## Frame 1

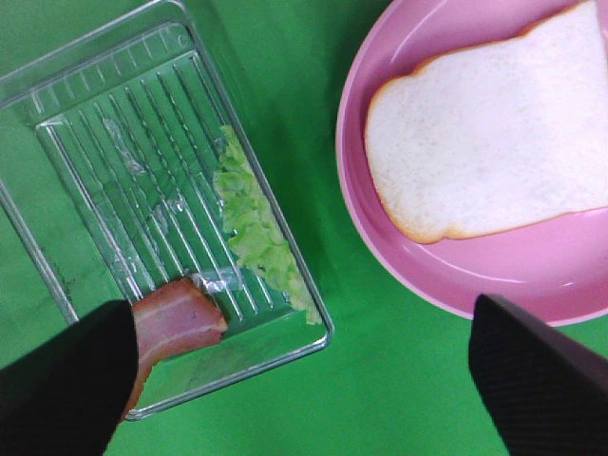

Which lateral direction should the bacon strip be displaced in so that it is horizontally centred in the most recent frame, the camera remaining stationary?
right
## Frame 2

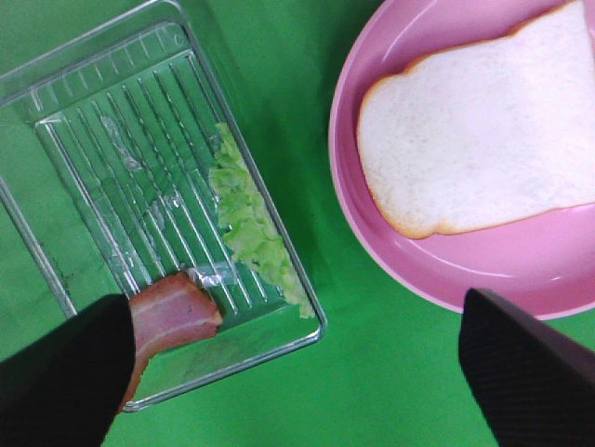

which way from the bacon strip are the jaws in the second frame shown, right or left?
right
